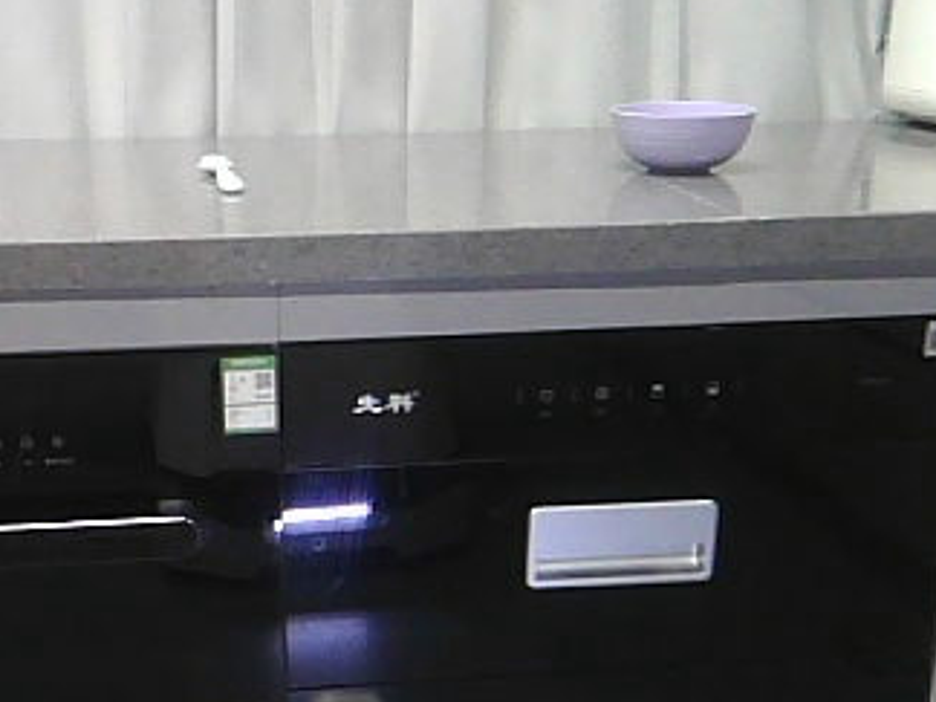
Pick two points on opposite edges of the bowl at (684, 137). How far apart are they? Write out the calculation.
Physical span ≈ 11.6 cm
Edge pixels: (616, 137), (746, 137)
Span in pixels = 746 - 616 = 130 px
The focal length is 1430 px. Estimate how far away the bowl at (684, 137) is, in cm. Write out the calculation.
Depth = focal length × physical span / span in pixels = 1430 × 11.6 / 130 = 127.6 cm
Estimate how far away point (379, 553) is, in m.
1.204
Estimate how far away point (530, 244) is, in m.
1.118
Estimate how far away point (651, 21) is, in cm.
172.5
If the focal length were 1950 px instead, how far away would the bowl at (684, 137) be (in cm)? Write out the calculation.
Depth = focal length × physical span / span in pixels = 1950 × 11.6 / 130 = 174.0 cm
